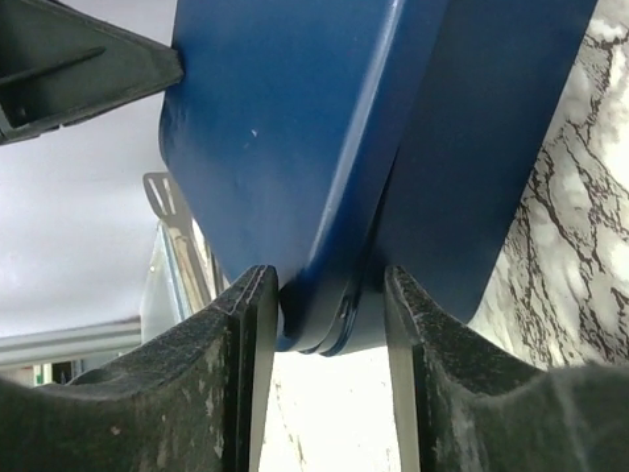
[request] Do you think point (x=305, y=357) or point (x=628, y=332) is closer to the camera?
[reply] point (x=628, y=332)
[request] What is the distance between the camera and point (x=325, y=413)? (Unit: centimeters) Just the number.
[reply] 28.4
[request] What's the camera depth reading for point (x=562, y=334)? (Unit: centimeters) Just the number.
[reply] 14.9
